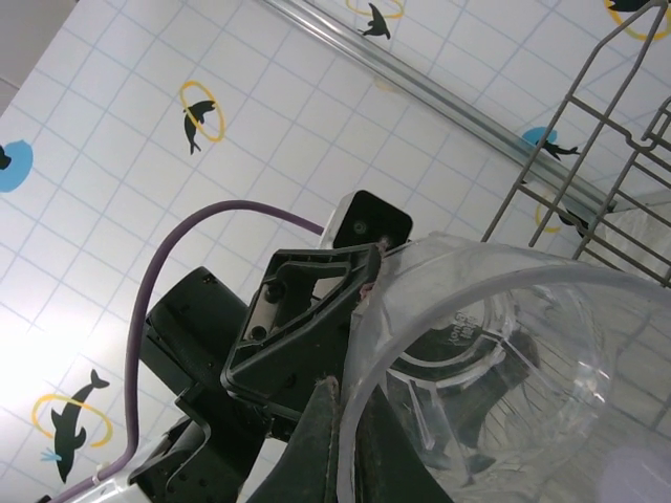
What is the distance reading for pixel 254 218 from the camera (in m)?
0.701

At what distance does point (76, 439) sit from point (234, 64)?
692 mm

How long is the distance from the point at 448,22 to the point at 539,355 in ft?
1.729

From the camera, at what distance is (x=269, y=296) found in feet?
0.580

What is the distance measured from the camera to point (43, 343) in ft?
2.247

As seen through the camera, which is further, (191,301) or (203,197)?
(203,197)

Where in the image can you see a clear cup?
(493, 356)

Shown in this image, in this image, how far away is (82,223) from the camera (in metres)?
0.689

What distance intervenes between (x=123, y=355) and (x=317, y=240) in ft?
1.254

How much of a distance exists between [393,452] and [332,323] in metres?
0.082

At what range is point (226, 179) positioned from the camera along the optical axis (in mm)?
699

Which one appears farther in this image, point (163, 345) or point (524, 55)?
point (524, 55)

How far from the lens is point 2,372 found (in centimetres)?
68.2

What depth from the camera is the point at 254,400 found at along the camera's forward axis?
173 mm

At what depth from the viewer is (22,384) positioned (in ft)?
2.241

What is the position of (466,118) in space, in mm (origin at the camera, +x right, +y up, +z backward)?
(213, 224, -688)

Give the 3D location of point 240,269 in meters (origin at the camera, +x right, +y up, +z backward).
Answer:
(-0.168, -0.030, -0.698)
